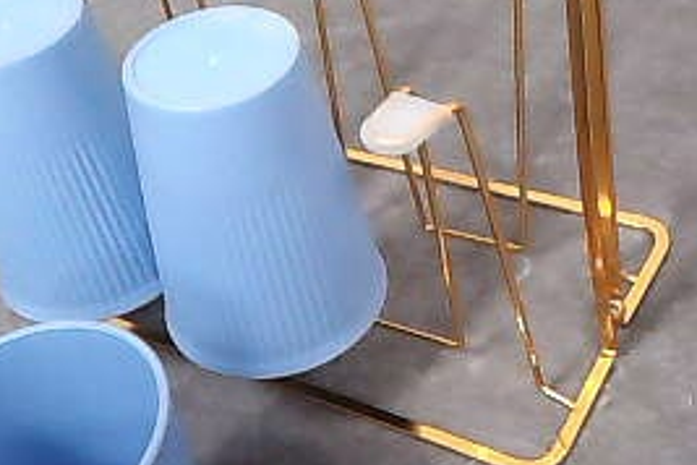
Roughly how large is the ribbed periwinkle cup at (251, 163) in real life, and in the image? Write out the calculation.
True size ≈ 12.6 cm
Edge pixels: (222, 5), (290, 373)
Size in pixels = √((290 − 222)² + (373 − 5)²) = 374 px
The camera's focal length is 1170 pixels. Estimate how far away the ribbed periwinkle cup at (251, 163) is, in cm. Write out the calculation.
Distance from the camera = focal length × true size / size in pixels = 1170 × 12.6 / 374 = 39.4 cm
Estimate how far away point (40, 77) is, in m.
0.386
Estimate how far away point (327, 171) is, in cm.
38.0
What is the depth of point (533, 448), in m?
0.410
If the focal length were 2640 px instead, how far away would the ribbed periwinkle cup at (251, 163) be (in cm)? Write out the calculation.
Distance from the camera = focal length × true size / size in pixels = 2640 × 12.6 / 374 = 88.9 cm
